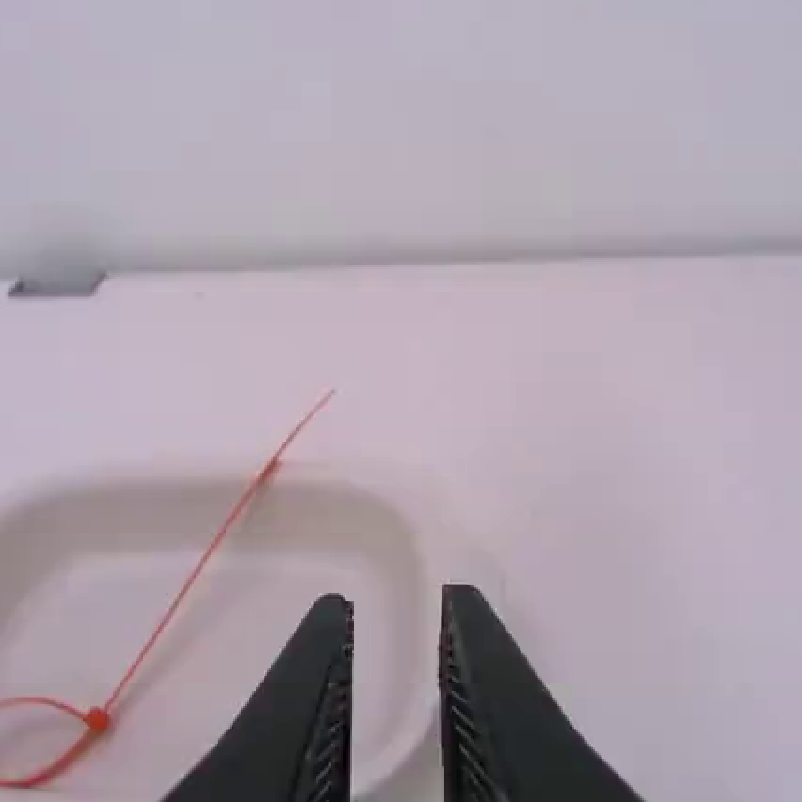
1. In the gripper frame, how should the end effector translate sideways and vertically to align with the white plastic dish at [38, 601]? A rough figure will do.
Left: 15cm / down: 15cm
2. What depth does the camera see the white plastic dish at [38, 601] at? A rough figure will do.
31cm
